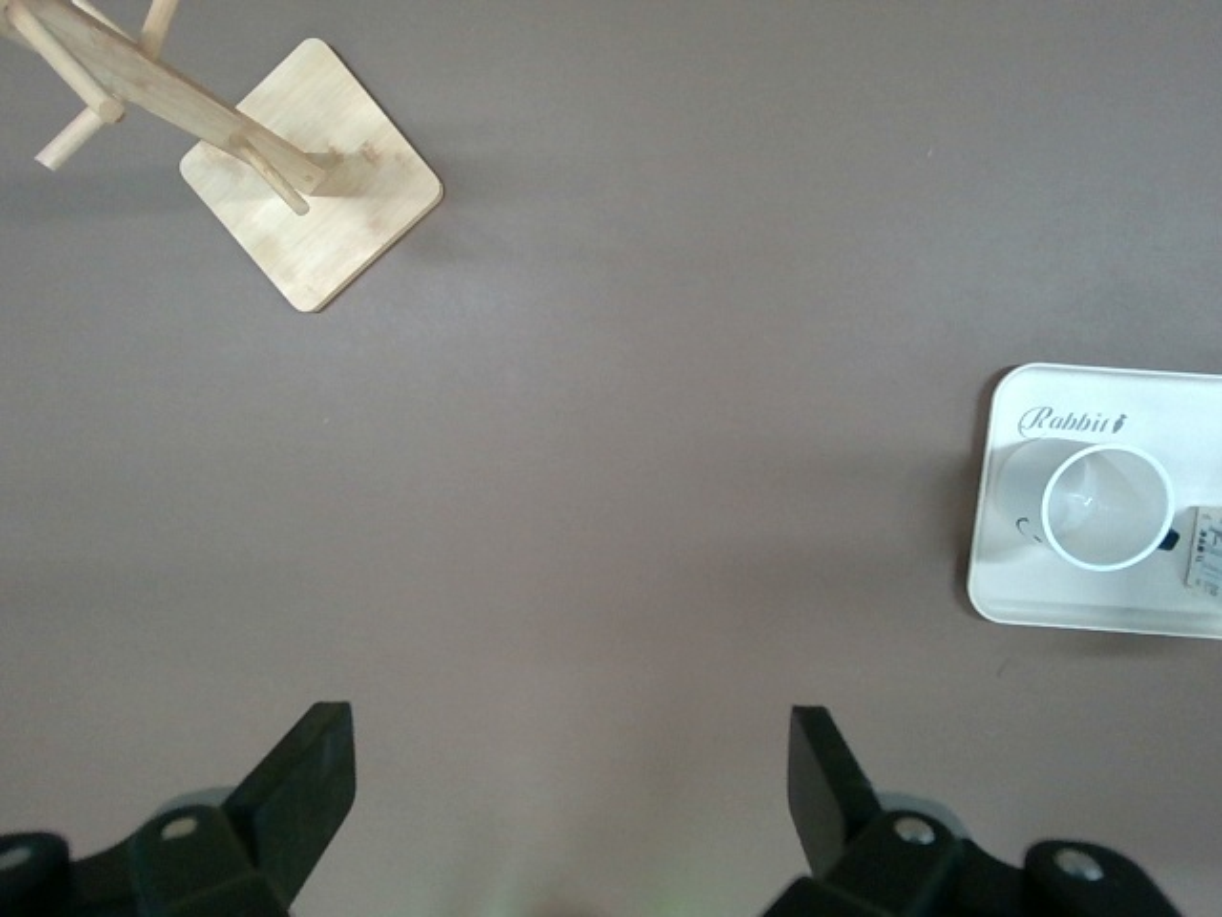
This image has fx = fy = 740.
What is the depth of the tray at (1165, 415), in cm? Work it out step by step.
True span: about 22.2 cm
Opposite edges: (1093, 630), (1111, 369)
Span in pixels = sqrt((1111 - 1093)^2 + (630 - 369)^2) = 262 px
Distance from the camera = focal length * true span / span in pixels = 740 * 22.2 / 262 = 62.7 cm
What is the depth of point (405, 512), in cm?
64.6
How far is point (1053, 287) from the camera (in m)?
0.60
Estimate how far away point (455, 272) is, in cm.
61.7
